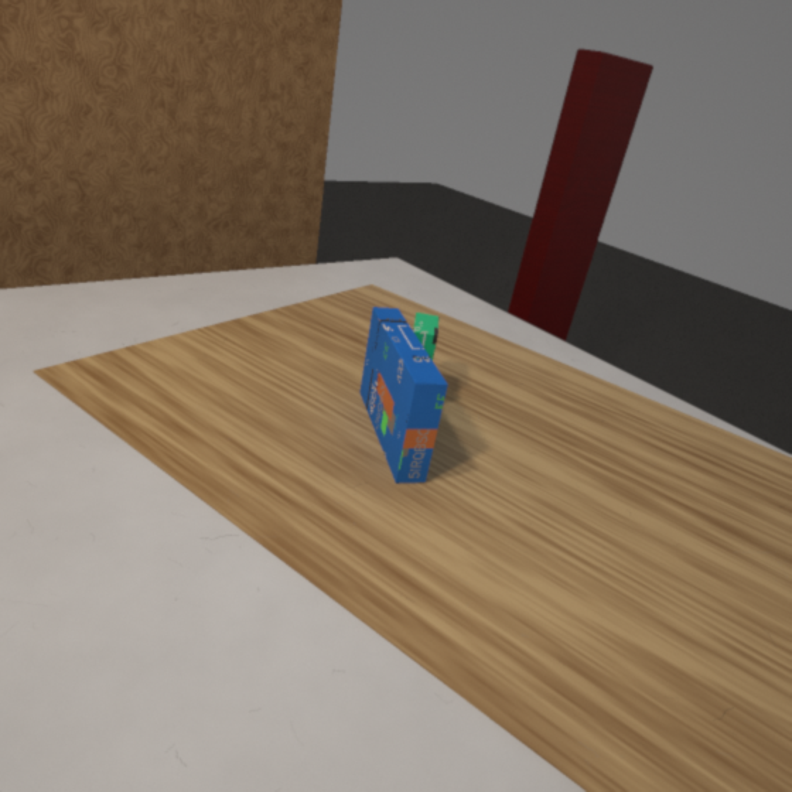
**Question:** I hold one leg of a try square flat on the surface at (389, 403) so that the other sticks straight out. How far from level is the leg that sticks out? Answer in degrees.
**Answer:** 0

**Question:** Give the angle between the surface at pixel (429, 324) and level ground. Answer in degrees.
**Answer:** 0

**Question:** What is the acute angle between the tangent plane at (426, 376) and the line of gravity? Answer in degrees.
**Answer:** 88

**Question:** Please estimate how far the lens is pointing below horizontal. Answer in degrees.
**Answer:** 28

